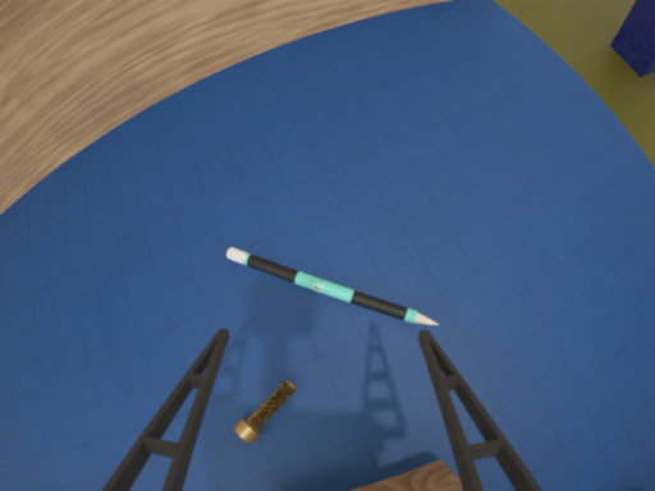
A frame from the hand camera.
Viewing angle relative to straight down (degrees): 20
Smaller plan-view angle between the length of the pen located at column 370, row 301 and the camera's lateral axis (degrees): 20
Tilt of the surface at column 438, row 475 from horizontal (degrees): 90
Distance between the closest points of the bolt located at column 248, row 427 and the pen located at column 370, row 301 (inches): 2
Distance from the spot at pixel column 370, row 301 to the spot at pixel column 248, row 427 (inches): 4
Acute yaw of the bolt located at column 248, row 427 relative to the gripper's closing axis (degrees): 49
